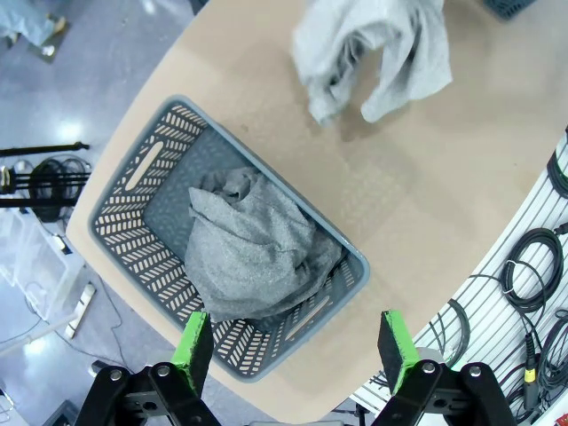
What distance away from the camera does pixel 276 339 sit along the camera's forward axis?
425 millimetres

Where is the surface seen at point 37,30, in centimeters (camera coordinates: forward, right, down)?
(120.5, -138.5, -102.0)

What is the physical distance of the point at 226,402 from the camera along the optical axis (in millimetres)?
1501

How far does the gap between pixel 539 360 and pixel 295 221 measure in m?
0.69

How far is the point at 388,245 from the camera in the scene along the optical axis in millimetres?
446

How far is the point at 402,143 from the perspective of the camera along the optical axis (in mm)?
426

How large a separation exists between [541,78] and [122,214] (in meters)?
0.70

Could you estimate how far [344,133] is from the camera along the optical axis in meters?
0.44

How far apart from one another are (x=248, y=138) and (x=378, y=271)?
27.1 centimetres

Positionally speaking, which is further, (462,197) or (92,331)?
(92,331)

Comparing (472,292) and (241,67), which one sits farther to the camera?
(472,292)

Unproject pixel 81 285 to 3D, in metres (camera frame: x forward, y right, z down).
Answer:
(1.561, -1.160, 0.424)

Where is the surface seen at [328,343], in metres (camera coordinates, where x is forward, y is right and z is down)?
(0.475, 0.072, 0.209)

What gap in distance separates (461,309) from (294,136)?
1.578 feet

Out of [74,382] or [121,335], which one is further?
[74,382]

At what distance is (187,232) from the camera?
482 mm

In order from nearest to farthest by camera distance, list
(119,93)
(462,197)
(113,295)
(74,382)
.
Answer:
(462,197) < (119,93) < (113,295) < (74,382)

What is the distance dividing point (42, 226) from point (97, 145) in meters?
0.57

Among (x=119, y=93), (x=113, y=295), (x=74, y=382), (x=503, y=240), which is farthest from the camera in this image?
(x=74, y=382)

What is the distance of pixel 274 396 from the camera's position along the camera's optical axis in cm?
50.0

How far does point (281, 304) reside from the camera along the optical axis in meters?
0.45

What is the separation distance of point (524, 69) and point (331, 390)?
24.59 inches

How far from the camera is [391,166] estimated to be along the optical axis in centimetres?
43.3
